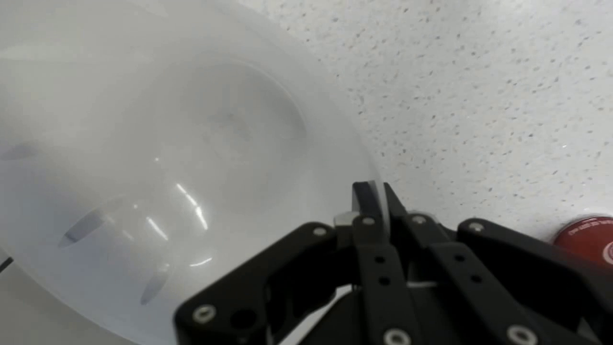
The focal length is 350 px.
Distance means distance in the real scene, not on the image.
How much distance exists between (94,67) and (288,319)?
17.8 centimetres

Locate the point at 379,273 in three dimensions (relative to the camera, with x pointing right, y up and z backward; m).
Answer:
(0.018, -0.027, -0.089)

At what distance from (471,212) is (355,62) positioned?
0.156 metres

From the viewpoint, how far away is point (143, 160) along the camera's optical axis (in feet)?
0.787

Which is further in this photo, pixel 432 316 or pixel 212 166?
pixel 212 166

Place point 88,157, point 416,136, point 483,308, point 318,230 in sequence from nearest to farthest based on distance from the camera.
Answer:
point 483,308 → point 318,230 → point 88,157 → point 416,136

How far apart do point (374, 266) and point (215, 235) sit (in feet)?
0.615

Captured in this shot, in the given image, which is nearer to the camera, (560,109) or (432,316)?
(432,316)

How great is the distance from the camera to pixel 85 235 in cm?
22.5

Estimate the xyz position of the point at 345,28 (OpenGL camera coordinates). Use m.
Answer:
(0.023, 0.088, -0.221)

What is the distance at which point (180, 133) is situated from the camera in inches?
9.33

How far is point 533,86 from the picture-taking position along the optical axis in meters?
0.228

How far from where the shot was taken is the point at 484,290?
0.082 meters

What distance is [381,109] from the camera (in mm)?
247

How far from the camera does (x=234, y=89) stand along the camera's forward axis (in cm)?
21.8

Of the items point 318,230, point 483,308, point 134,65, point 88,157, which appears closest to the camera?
point 483,308

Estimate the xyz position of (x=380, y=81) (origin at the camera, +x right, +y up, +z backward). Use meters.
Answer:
(0.047, 0.059, -0.236)

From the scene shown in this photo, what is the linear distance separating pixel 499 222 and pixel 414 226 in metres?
0.206

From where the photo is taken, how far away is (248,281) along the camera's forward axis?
0.312ft

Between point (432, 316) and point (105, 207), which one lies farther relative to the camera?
point (105, 207)

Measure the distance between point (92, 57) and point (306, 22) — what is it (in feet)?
0.412

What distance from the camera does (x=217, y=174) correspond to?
0.825 ft

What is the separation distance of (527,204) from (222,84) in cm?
24.6
